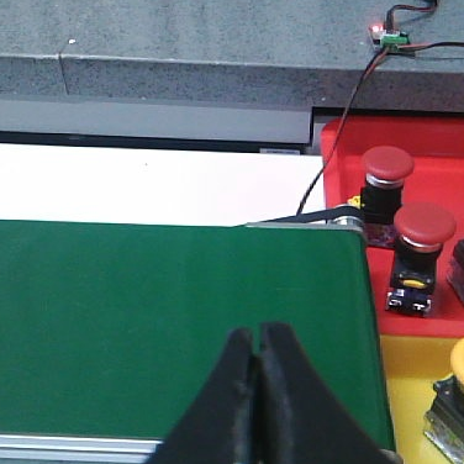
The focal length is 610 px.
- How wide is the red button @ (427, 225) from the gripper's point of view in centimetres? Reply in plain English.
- Approximately 3.7cm.
